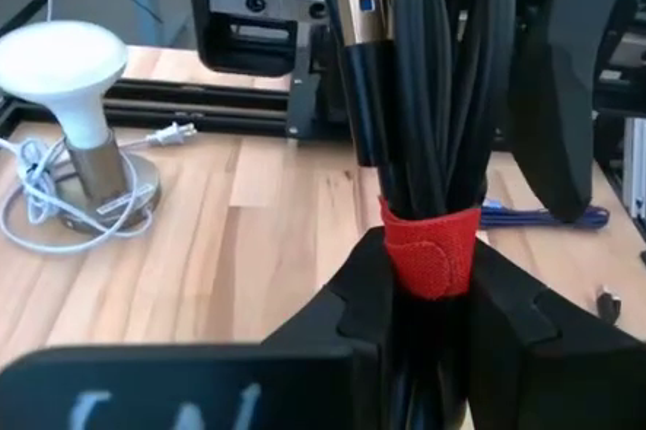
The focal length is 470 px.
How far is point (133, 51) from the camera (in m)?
0.657
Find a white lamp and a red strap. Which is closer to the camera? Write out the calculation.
White lamp: pixel (57, 60), depth: about 35.4 cm
Red strap: pixel (429, 245), depth: about 8.1 cm
Depths: 8.1 < 35.4
Answer: red strap
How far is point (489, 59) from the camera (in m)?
0.079
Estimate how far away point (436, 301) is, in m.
0.085
